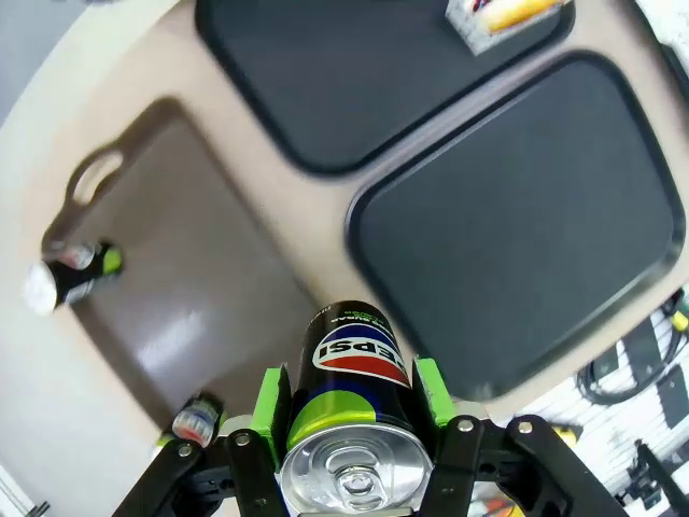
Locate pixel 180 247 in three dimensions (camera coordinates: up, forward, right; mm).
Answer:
(17, 394, -176)

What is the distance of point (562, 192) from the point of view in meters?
0.34

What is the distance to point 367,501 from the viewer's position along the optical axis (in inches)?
3.98

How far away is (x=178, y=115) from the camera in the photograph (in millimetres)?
358

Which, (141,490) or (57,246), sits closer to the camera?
(141,490)

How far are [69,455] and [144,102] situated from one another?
0.64 metres

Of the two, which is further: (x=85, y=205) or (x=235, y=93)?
(x=85, y=205)

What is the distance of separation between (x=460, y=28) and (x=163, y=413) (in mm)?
555

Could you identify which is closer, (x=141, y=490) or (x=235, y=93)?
(x=141, y=490)

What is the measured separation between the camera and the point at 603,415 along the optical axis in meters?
0.56

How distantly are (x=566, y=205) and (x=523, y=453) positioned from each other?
0.32 metres

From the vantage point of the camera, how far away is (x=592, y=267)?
0.35 metres

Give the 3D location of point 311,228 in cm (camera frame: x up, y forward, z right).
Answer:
(3.3, 37.6, -3.1)

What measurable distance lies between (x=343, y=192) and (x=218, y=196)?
0.13m

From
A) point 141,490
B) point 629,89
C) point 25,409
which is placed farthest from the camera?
point 25,409

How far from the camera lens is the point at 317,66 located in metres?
0.34

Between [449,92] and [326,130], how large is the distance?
12.1 cm

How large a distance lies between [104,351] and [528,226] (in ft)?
1.68

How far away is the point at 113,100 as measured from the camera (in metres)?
0.36

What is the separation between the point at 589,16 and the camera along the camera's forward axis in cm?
28.7

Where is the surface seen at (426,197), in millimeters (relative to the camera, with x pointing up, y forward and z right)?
(61, 356, 77)

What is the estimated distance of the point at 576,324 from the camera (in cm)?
37.0

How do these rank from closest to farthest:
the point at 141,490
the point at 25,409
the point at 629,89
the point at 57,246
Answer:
the point at 141,490
the point at 629,89
the point at 57,246
the point at 25,409
